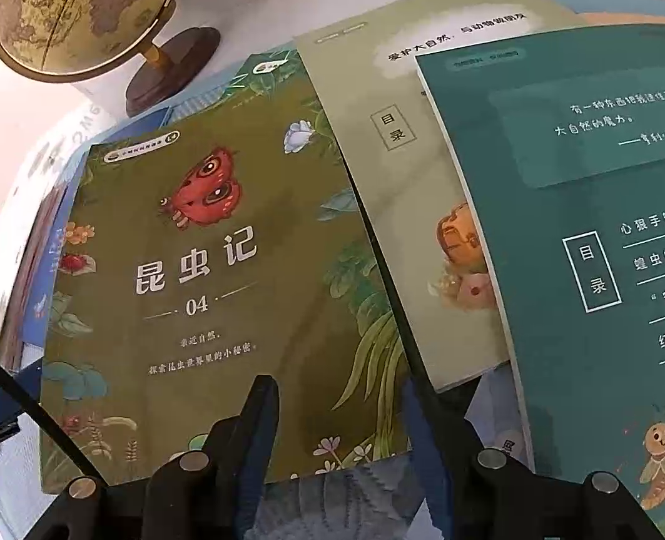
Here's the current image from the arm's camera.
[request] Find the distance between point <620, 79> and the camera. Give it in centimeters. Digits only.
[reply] 11.4
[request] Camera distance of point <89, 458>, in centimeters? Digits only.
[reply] 12.9
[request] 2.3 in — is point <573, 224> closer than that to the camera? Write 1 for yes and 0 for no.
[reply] 0
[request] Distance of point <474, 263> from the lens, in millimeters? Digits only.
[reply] 119
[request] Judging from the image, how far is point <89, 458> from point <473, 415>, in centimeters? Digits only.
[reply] 15.7
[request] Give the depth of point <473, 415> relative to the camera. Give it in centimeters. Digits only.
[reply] 10.7
